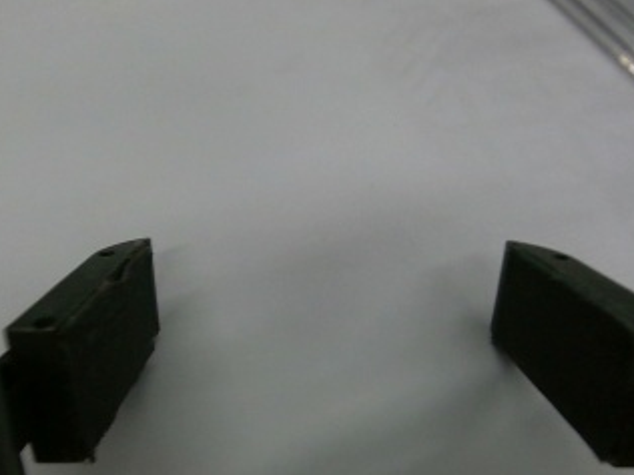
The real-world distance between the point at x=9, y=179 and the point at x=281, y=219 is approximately eight centimetres.
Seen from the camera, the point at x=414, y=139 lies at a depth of thirteen centimetres.
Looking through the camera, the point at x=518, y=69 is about fifteen centimetres away.
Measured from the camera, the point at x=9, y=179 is twelve centimetres away.
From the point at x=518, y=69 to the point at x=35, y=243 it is sixteen centimetres.
